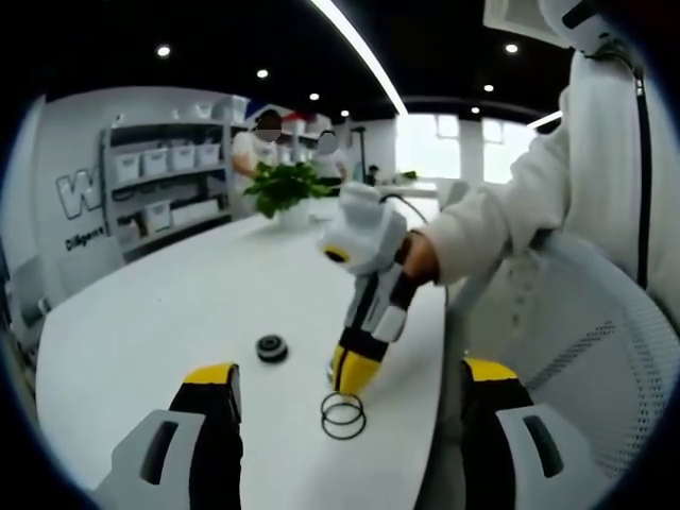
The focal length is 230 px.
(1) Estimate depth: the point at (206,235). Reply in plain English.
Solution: It's roughly 101.5 cm from the lens.
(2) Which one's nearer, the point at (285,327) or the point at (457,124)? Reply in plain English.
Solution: The point at (285,327) is nearer the lens.
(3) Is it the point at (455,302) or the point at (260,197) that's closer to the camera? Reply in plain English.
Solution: The point at (455,302), by the look of it.
